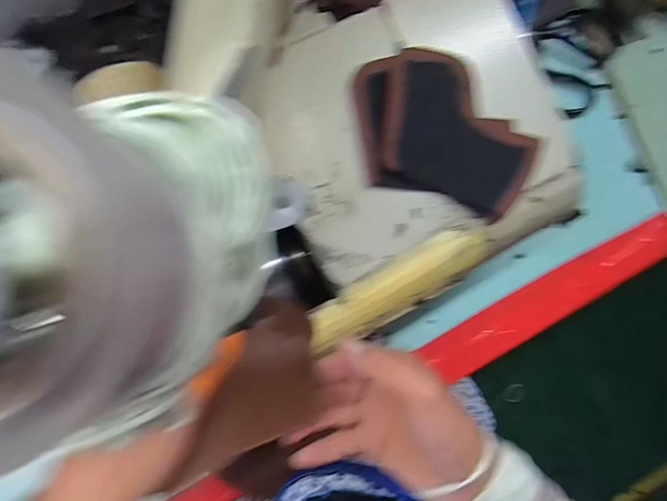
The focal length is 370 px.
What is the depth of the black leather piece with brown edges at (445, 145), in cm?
26.9
